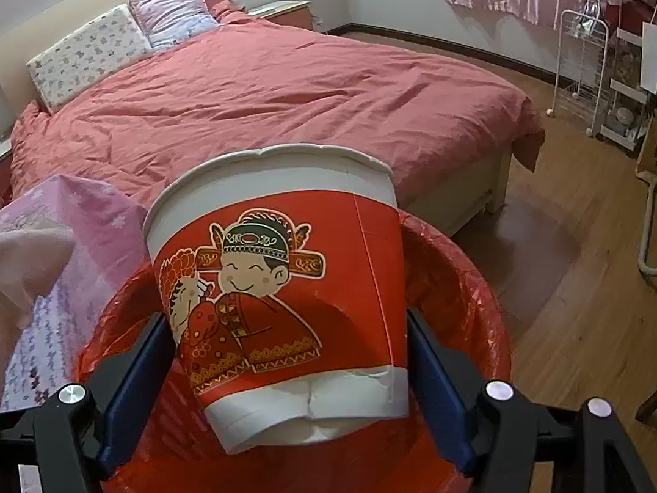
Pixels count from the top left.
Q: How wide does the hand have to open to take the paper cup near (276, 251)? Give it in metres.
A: Somewhere near 0.067 metres.
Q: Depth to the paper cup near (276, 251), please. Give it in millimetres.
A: Depth: 94 millimetres.
